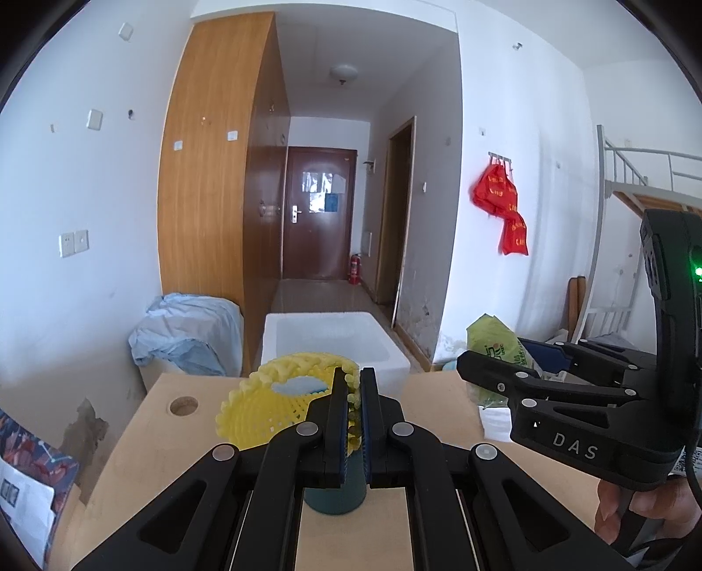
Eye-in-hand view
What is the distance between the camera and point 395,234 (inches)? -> 117.6 in from the camera.
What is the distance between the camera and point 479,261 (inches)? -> 64.4 in from the camera.
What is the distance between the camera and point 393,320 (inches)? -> 103.6 in from the camera.
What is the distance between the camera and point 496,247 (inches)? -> 63.8 in from the camera.
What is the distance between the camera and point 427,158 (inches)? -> 72.7 in from the camera.
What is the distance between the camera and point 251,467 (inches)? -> 2.6 in from the camera.
